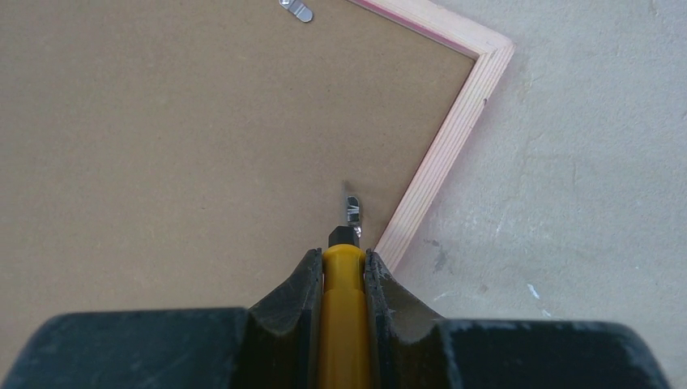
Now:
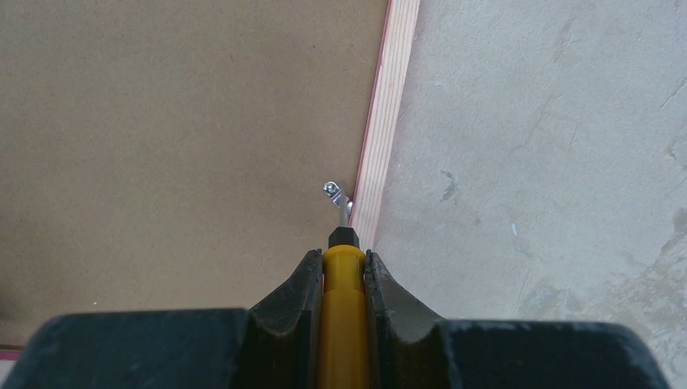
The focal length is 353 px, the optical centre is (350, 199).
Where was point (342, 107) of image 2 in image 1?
[307, 199]
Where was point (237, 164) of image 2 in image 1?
[225, 268]
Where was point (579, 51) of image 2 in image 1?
[547, 86]
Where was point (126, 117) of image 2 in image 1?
[139, 244]
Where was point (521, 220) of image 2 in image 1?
[539, 280]
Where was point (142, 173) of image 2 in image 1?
[153, 289]
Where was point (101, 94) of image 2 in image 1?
[121, 229]
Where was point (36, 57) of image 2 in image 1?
[80, 211]
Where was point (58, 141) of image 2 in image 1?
[95, 272]
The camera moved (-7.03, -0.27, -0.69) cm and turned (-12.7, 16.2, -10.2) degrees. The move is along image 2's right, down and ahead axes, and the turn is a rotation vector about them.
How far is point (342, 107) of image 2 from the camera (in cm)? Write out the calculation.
Same point in image 1: (307, 199)
Lens distortion: small
With the camera's turn undone = (307, 199) rotated by (12.7, -16.2, 10.2) degrees = (205, 98)
Shift in x = 205 − 342 = -137 px
Pixels from centre = 205 − 350 = -145 px
Depth = (focal length × move right − pixels from centre × move ahead) ÷ shift = (353 × (-7.03) − (-145) × (-0.69)) ÷ (-137) = (-2481.59 − 100.05) ÷ (-137) = -2581.64 ÷ (-137) = 18.8 cm
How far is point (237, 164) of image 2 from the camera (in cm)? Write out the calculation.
Same point in image 1: (225, 268)
Lens distortion: small
With the camera's turn undone = (225, 268) rotated by (12.7, -16.2, 10.2) degrees = (94, 157)
Shift in x = 94 − 237 = -143 px
Pixels from centre = 94 − 350 = -256 px
Depth = (focal length × move right − pixels from centre × move ahead) ÷ shift = (353 × (-7.03) − (-256) × (-0.69)) ÷ (-143) = (-2481.59 − 176.64) ÷ (-143) = -2658.23 ÷ (-143) = 18.6 cm
